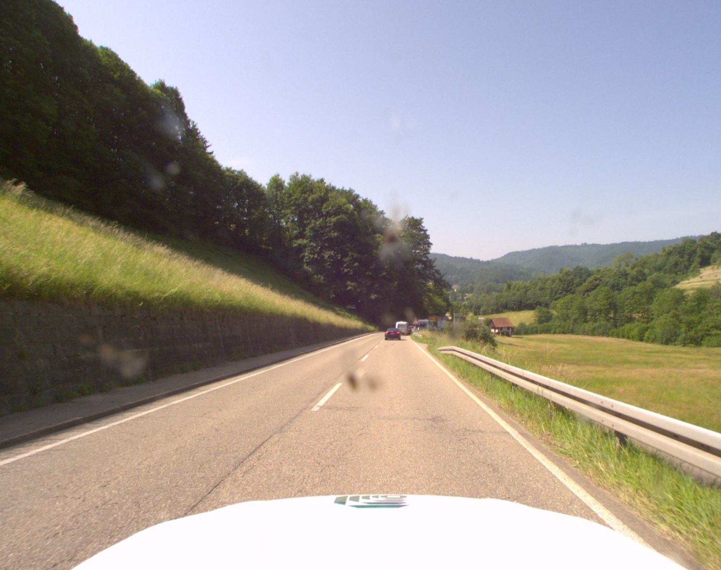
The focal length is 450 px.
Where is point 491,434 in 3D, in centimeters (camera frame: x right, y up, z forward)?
(192, -215, 636)

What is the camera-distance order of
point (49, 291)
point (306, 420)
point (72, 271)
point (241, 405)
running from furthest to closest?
1. point (72, 271)
2. point (49, 291)
3. point (241, 405)
4. point (306, 420)

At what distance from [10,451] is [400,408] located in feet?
19.2

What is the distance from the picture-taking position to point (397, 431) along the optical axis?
6.42 meters

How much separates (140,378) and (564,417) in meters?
10.3

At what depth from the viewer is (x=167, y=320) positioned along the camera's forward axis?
14.0 m

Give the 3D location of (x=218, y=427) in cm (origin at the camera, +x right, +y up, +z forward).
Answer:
(-222, -221, 683)

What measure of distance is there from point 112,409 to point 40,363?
1885mm

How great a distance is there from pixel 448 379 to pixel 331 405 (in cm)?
512

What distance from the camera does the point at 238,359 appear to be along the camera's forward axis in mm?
18955

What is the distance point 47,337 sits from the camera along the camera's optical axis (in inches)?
356

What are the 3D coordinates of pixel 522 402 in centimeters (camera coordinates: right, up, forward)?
(278, -200, 750)

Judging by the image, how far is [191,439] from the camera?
6.17 meters

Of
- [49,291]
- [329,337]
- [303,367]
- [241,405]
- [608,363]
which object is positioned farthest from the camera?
[608,363]

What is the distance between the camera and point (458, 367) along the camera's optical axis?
45.2 ft

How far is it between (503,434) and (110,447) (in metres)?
5.37

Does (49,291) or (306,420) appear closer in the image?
(306,420)

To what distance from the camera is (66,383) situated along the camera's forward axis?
30.2ft

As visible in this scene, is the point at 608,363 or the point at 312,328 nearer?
the point at 312,328

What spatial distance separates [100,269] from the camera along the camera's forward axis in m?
12.3

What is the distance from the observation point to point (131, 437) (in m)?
6.28

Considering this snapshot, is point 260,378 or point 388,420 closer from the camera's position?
point 388,420

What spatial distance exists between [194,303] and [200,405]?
7.90m
